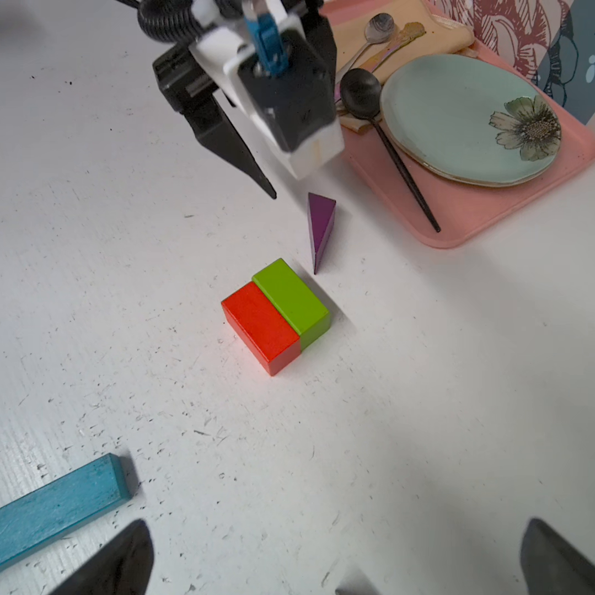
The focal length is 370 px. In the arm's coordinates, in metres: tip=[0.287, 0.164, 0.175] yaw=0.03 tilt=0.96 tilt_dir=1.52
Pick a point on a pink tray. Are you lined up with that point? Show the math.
Pink tray: pixel (467, 208)
Spot straight below the gripper: (309, 541)
Gap right in the image ≈ 0.145 m
Gap up in the image ≈ 0.276 m
Image right, in the arm's axes = (cos(yaw), sin(yaw)) = (cos(0.03), sin(0.03)) = (1.000, 0.030)
Image up, in the arm's axes = (-sin(yaw), cos(yaw)) = (-0.030, 1.000)
Move = gap right × image right + gap up × image up = 0.145 × (1.000, 0.030) + 0.276 × (-0.030, 1.000) = (0.137, 0.280) m
New position = tip + move = (0.287, 0.164) + (0.137, 0.280) = (0.424, 0.444) m
Distance to move = √(0.137² + 0.280²) = 0.312 m
Lined up (within 0.02 m)? 0.312 ≥ 0.02, so no
